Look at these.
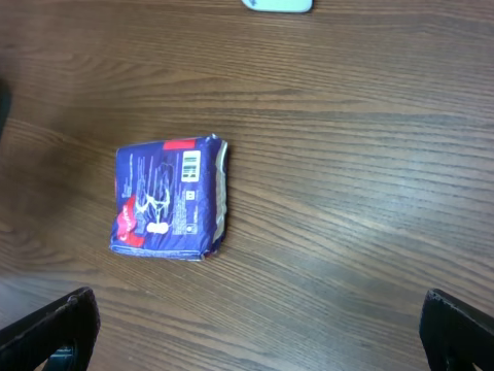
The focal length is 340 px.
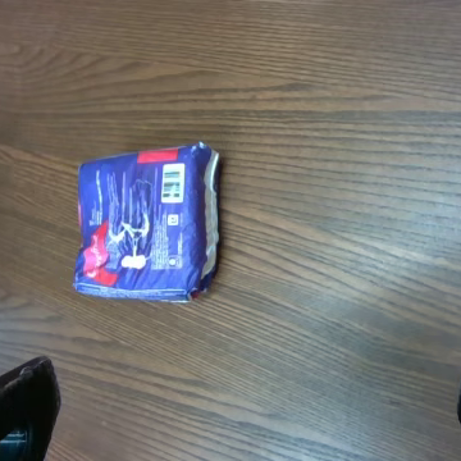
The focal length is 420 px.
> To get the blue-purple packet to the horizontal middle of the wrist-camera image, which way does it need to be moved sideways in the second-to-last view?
right
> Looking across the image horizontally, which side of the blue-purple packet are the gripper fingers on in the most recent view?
right
